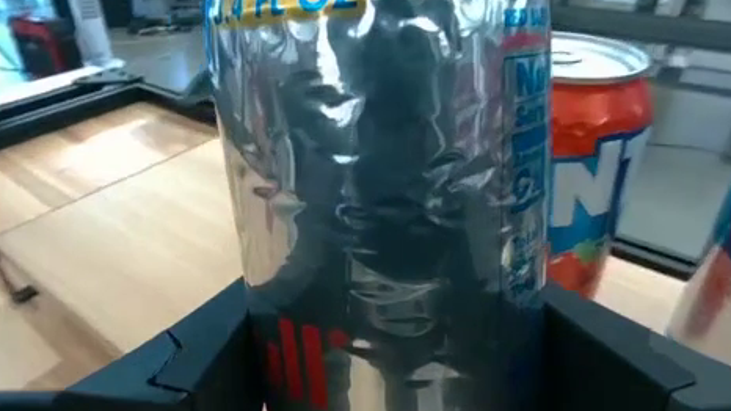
Tell me the distance from the viewpoint to point (692, 259). In inches, please. No need to be exact. That's 13 inches.
What's the camera's distance to point (109, 342)? In inches, please. No need to be exact. Roughly 9 inches from the viewpoint.
Depth reading at point (234, 247)? In inches, please. No need to be exact. That's 11 inches.
